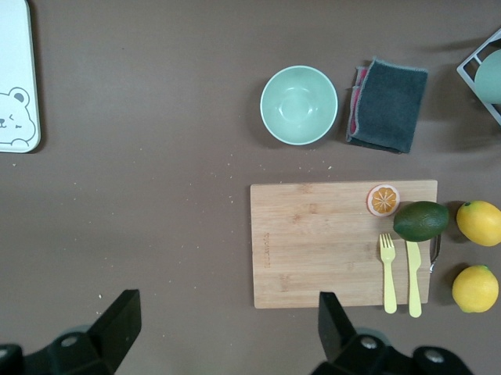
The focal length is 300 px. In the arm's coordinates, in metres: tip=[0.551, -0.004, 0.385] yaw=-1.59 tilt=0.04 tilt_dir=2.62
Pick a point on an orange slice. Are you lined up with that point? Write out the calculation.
Orange slice: at (383, 198)
Going straight down, the gripper lands at: (248, 189)
Gap right in the image: about 0.235 m
Gap up in the image: about -0.016 m
Image right, in the arm's axes = (cos(yaw), sin(yaw)) = (cos(-1.59), sin(-1.59)) = (-0.019, -1.000)
Image up, in the arm's axes = (-sin(yaw), cos(yaw)) = (1.000, -0.019)
Move = gap right * image right + gap up * image up = 0.235 * (-0.019, -1.000) + (-0.016) * (1.000, -0.019) = (-0.020, -0.235) m
Goal = tip + move = (0.551, -0.004) + (-0.020, -0.235) = (0.531, -0.239) m
Distance to move = sqrt((-0.020)^2 + (-0.235)^2) = 0.236 m
Lined up (within 0.02 m)? 0.236 >= 0.02, so no
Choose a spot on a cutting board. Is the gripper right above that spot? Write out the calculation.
Cutting board: at (315, 230)
Going straight down, the gripper lands at: (248, 189)
Gap right in the image: about 0.118 m
Gap up in the image: about -0.075 m
Image right, in the arm's axes = (cos(yaw), sin(yaw)) = (cos(-1.59), sin(-1.59)) = (-0.019, -1.000)
Image up, in the arm's axes = (-sin(yaw), cos(yaw)) = (1.000, -0.019)
Move = gap right * image right + gap up * image up = 0.118 * (-0.019, -1.000) + (-0.075) * (1.000, -0.019) = (-0.077, -0.117) m
Goal = tip + move = (0.551, -0.004) + (-0.077, -0.117) = (0.474, -0.121) m
Distance to move = sqrt((-0.077)^2 + (-0.117)^2) = 0.140 m
Lined up (within 0.02 m)? 0.140 >= 0.02, so no
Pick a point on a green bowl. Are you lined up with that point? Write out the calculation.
Green bowl: at (298, 98)
Going straight down, the gripper lands at: (248, 189)
Gap right in the image: about 0.084 m
Gap up in the image: about 0.155 m
Image right, in the arm's axes = (cos(yaw), sin(yaw)) = (cos(-1.59), sin(-1.59)) = (-0.019, -1.000)
Image up, in the arm's axes = (-sin(yaw), cos(yaw)) = (1.000, -0.019)
Move = gap right * image right + gap up * image up = 0.084 * (-0.019, -1.000) + 0.155 * (1.000, -0.019) = (0.153, -0.087) m
Goal = tip + move = (0.551, -0.004) + (0.153, -0.087) = (0.704, -0.091) m
Distance to move = sqrt(0.153^2 + (-0.087)^2) = 0.176 m
Lined up (within 0.02 m)? 0.176 >= 0.02, so no
